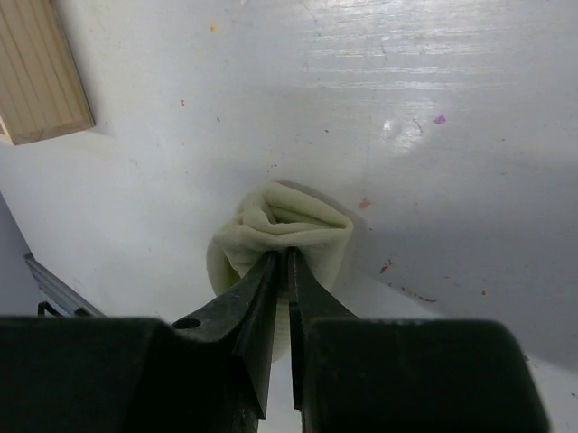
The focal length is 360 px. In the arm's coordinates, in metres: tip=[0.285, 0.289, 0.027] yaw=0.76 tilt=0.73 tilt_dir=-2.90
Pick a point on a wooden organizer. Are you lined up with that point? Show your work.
Wooden organizer: pixel (42, 99)
Spot straight below the gripper: (308, 240)
Offset right in the image ≈ -0.178 m
Offset up in the image ≈ 0.044 m
Image right, in the arm's axes = (cos(yaw), sin(yaw)) = (cos(0.76), sin(0.76)) = (0.725, 0.689)
Image up, in the arm's axes = (-sin(yaw), cos(yaw)) = (-0.689, 0.725)
Move = offset right × image right + offset up × image up = -0.178 × (0.725, 0.689) + 0.044 × (-0.689, 0.725) = (-0.159, -0.091) m
Goal = tip + move = (0.285, 0.289) + (-0.159, -0.091) = (0.126, 0.198) m
Length of the move = √((-0.159)² + (-0.091)²) = 0.183 m
Lined up (within 0.02 m)? 0.183 ≥ 0.02, so no
